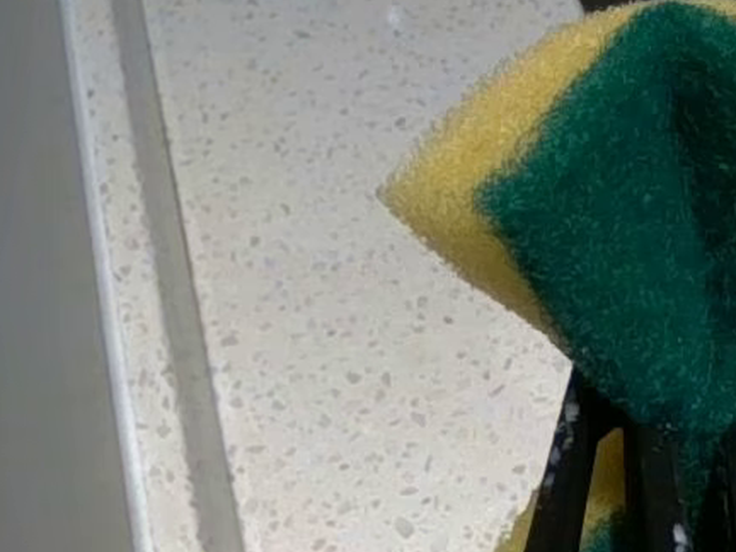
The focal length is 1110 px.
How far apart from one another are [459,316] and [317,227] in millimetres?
59

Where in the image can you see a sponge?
(702, 222)

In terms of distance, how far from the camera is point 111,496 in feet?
0.935

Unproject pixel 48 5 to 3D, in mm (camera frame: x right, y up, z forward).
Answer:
(-96, 83, 382)

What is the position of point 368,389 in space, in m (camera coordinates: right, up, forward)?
(0.001, -0.035, 0.342)

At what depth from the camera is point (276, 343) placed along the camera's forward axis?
13.98 inches

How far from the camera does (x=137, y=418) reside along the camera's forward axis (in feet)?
0.982

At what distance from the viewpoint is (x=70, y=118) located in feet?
1.168

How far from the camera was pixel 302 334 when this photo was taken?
0.356 meters

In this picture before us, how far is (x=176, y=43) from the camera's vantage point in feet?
1.405

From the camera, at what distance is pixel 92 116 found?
0.358m

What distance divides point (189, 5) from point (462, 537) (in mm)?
232

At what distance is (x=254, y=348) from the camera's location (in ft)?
1.166
